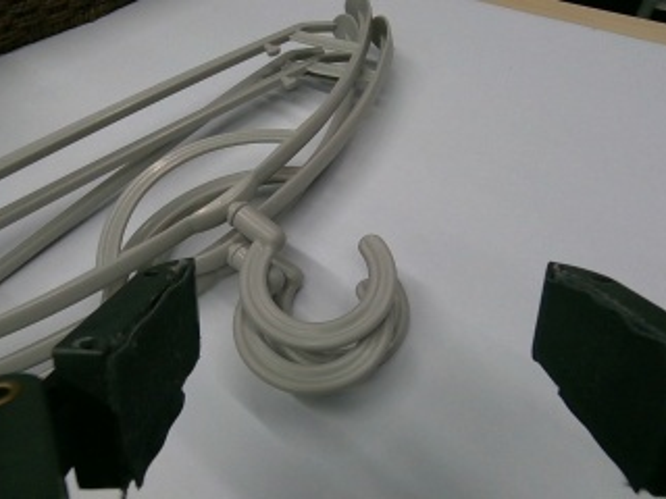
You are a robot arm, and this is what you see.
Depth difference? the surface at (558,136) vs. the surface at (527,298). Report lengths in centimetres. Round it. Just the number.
7
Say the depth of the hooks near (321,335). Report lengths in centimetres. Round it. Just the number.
17
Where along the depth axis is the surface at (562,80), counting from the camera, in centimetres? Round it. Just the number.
31
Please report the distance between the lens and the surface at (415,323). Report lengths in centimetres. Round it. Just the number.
20
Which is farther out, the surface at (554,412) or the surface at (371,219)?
surface at (371,219)
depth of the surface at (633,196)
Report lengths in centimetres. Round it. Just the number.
24
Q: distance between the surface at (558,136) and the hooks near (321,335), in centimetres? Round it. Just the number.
20
